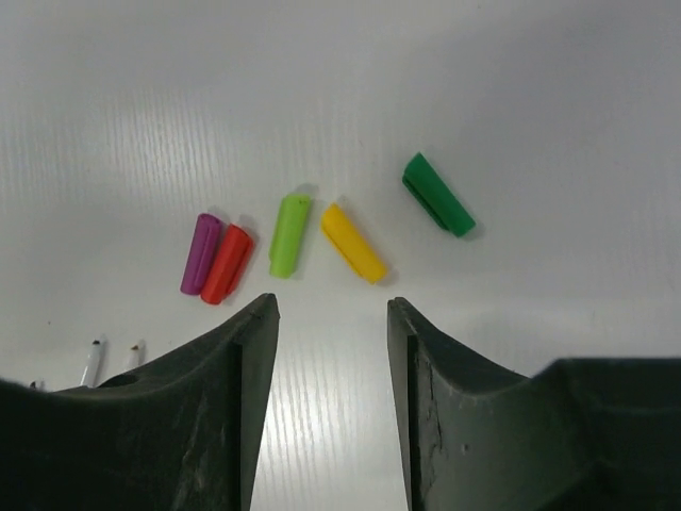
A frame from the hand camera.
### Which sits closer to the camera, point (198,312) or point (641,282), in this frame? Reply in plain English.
Measured from the camera, the closer of point (198,312) and point (641,282) is point (641,282).

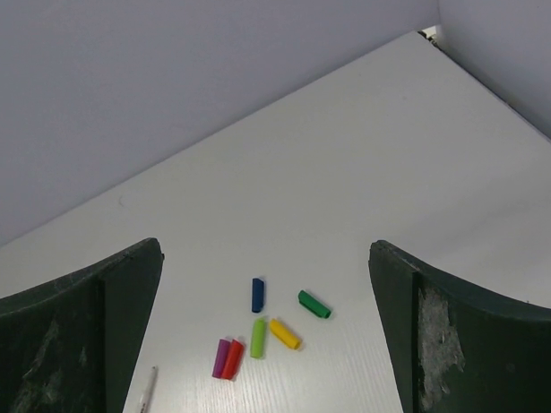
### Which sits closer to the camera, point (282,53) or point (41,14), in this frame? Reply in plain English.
Measured from the camera, the closer of point (282,53) and point (41,14) is point (41,14).

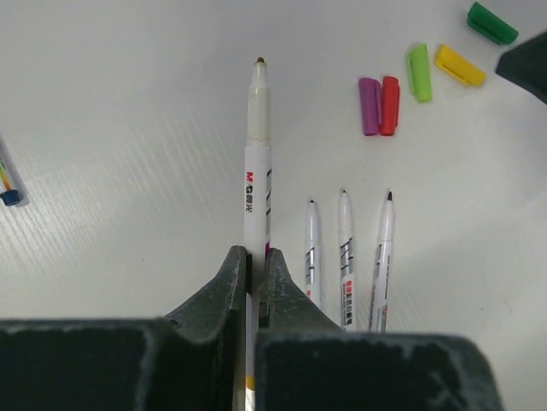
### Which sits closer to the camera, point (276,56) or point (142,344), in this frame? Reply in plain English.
Measured from the camera, the closer of point (276,56) and point (142,344) is point (142,344).

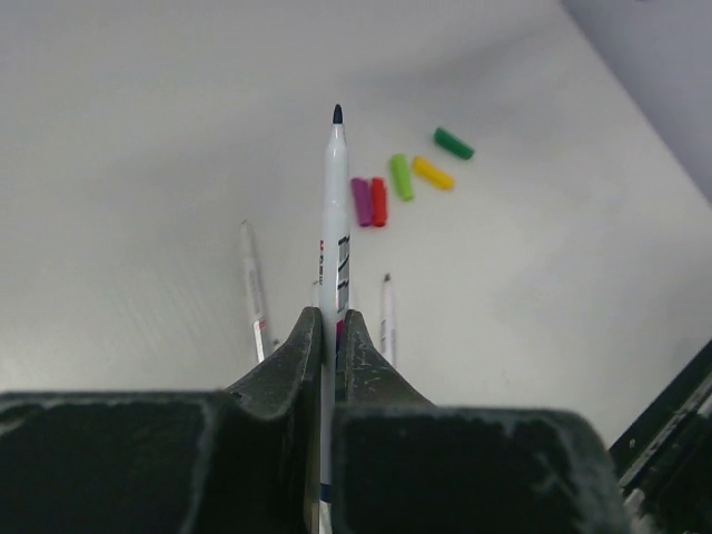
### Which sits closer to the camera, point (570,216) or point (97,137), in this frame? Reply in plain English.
Measured from the camera, the closer of point (570,216) and point (97,137) is point (97,137).

